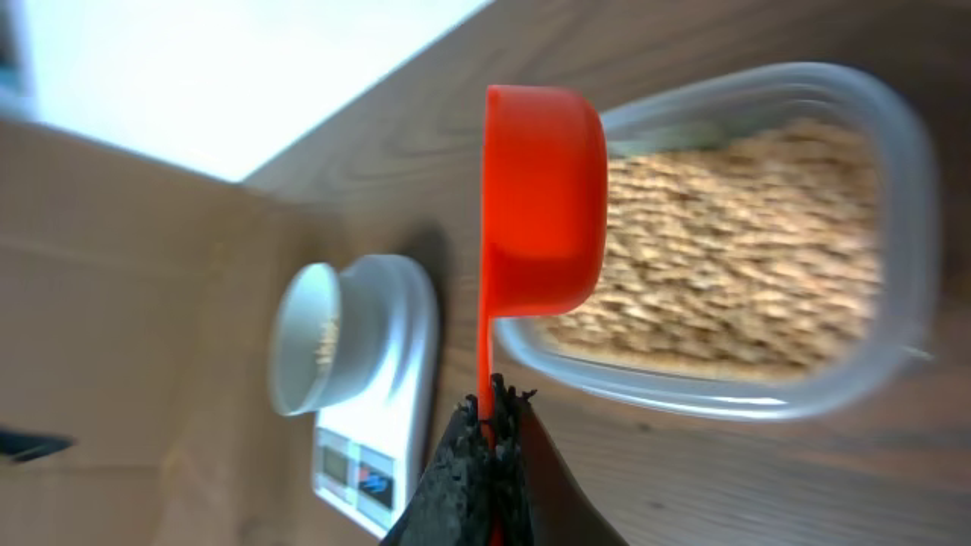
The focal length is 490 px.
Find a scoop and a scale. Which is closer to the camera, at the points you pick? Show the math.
Scoop: pixel (543, 149), depth ≈ 10.5 cm
Scale: pixel (369, 399), depth ≈ 39.2 cm
Comparison: 10.5 < 39.2
Closer: scoop
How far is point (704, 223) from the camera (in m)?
0.198
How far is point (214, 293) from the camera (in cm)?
103.1
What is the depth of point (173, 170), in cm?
104.7
